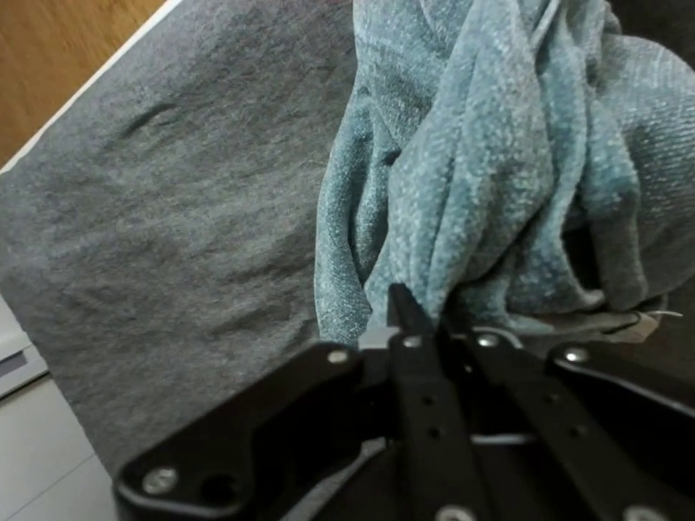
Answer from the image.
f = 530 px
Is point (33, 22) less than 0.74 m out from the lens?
No
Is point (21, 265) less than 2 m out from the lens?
Yes
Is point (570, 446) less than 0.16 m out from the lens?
Yes
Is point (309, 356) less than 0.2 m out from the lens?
Yes
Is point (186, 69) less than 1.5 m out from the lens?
Yes
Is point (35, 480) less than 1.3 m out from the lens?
No
